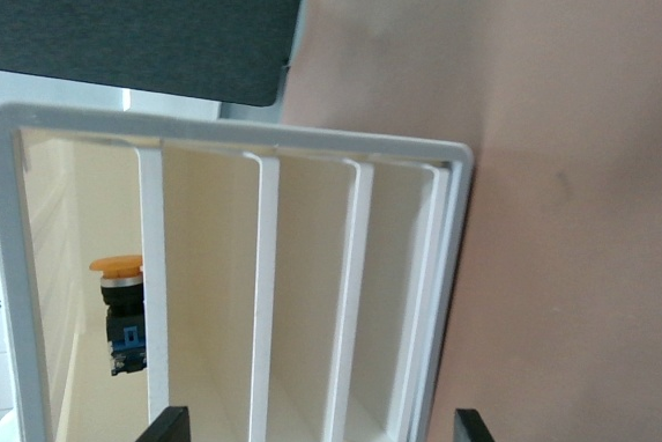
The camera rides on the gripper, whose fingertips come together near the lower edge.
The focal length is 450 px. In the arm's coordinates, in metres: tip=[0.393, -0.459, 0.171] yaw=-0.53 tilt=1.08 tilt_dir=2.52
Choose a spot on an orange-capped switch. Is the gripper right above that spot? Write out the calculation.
Orange-capped switch: pixel (120, 315)
Where the gripper would land: (610, 368)
Error right in the image ≈ -0.182 m
Error up in the image ≈ 0.029 m
Image right, in the arm's axes = (cos(yaw), sin(yaw)) = (cos(-0.53), sin(-0.53)) = (0.863, -0.506)
Image up, in the arm's axes = (-sin(yaw), cos(yaw)) = (0.506, 0.863)
Move = error right × image right + error up × image up = -0.182 × (0.863, -0.506) + 0.029 × (0.506, 0.863) = (-0.142, 0.117) m
New position = tip + move = (0.393, -0.459) + (-0.142, 0.117) = (0.251, -0.342) m
Distance to move = √((-0.142)² + 0.117²) = 0.184 m
Lined up (within 0.02 m)? 0.184 ≥ 0.02, so no
